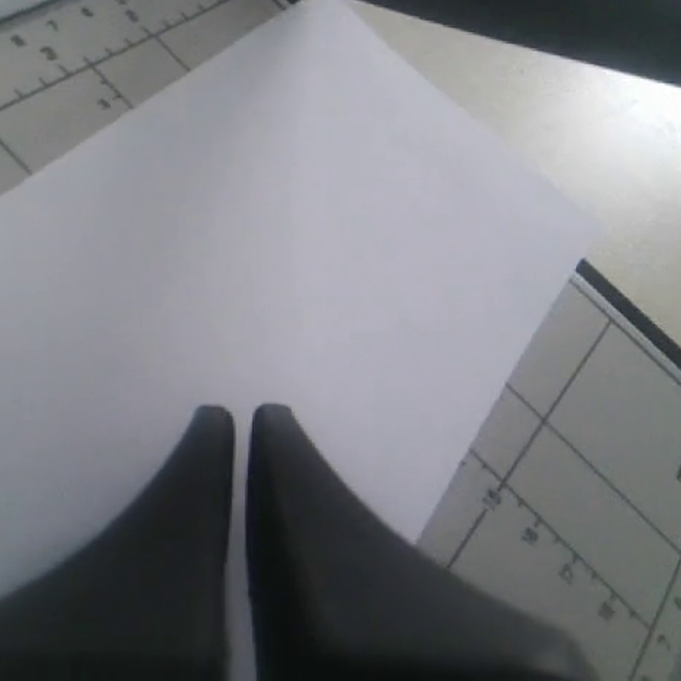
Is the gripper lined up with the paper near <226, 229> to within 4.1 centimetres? Yep
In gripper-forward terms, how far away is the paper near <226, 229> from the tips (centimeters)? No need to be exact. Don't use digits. Six centimetres
